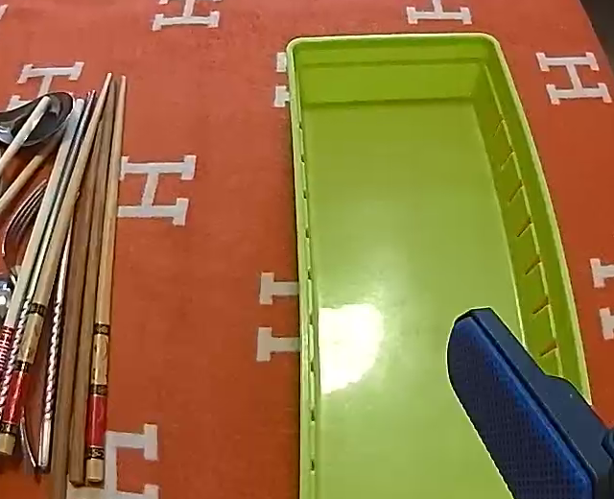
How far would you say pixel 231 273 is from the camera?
293mm

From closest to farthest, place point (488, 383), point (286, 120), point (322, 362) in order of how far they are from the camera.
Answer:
1. point (488, 383)
2. point (322, 362)
3. point (286, 120)

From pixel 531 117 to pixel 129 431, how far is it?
0.930 feet

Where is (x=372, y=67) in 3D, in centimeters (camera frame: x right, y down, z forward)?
(3.9, -10.0, 31.7)

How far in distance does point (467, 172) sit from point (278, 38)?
0.15m

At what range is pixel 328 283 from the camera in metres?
0.29

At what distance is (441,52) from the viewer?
310mm

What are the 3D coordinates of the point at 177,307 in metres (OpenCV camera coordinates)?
(-0.063, 0.029, 0.285)

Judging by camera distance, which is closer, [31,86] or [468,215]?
[468,215]

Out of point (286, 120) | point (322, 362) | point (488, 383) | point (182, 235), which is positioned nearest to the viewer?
point (488, 383)

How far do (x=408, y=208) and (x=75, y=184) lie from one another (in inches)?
7.12

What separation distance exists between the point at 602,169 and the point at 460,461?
188 millimetres

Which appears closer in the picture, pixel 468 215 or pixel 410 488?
pixel 410 488

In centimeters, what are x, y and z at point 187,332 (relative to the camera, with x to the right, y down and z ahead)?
(-5.6, 4.1, 27.9)

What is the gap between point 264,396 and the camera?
26.6 cm

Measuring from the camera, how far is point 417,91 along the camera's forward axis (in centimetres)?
33.0

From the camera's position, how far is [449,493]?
0.24 meters

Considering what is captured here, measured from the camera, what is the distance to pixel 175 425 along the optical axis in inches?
10.18

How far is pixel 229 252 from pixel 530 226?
0.15 metres

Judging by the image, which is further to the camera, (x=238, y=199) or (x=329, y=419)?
(x=238, y=199)

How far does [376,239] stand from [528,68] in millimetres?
165

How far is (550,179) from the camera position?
0.32m

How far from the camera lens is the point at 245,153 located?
1.067 ft
